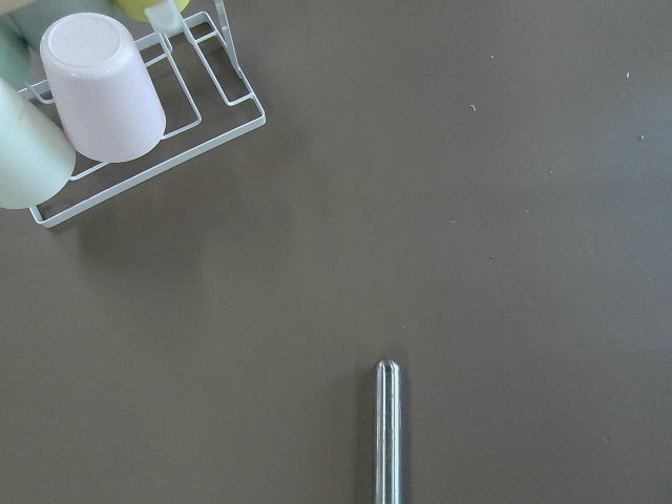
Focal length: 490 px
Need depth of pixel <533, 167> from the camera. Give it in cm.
49 cm.
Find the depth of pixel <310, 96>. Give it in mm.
488 mm from the camera.
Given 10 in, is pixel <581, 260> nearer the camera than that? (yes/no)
No
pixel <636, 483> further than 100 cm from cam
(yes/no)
No
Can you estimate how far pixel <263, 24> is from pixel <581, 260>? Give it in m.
Looks like 0.40 m.
